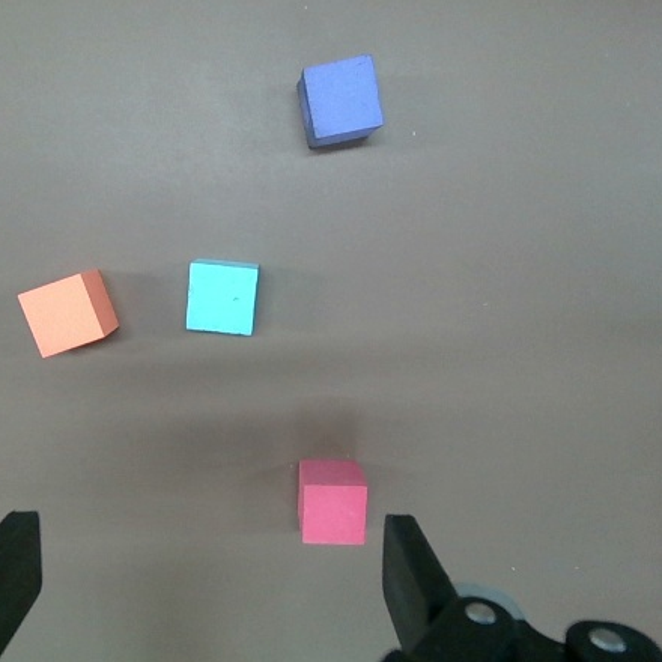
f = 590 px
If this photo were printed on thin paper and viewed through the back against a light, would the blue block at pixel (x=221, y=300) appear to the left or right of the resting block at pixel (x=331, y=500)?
right
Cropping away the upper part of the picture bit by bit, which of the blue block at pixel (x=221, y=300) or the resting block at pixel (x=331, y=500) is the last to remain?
the resting block
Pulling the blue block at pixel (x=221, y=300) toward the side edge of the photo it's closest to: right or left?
left
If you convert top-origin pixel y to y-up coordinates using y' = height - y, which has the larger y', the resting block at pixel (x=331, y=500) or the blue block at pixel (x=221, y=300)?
the blue block
